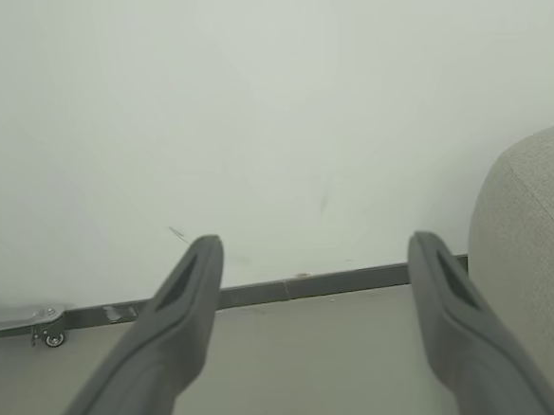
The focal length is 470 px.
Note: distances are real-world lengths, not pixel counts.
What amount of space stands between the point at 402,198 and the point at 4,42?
0.680 m

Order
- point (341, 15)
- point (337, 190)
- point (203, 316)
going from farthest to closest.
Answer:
point (337, 190), point (341, 15), point (203, 316)

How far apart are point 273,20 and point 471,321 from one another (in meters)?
0.684

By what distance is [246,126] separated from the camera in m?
0.784

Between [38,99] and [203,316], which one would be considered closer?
[203,316]

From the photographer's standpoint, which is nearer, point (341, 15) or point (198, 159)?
point (341, 15)

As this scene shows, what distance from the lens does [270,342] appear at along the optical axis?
851 mm

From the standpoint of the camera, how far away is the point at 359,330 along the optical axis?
0.824 meters

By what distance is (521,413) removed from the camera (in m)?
0.066

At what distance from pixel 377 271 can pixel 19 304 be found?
2.510 feet

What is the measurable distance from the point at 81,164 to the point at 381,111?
51.8 centimetres

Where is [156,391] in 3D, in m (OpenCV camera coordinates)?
(-0.020, 0.031, 0.078)

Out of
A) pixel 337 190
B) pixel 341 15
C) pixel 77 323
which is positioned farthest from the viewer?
pixel 77 323

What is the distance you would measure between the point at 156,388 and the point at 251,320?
0.862 m

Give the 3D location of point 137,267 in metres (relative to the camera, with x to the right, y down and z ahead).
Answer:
(-0.276, 0.120, 0.943)

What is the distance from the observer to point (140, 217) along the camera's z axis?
88.7 cm

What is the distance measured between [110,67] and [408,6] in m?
0.447

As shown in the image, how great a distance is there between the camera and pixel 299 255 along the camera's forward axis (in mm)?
894

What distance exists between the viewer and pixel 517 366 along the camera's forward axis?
0.074 meters

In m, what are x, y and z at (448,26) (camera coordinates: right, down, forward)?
(0.237, -0.248, 0.677)

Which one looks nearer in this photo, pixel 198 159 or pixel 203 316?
pixel 203 316

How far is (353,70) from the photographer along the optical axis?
0.723m

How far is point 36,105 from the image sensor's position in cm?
81.0
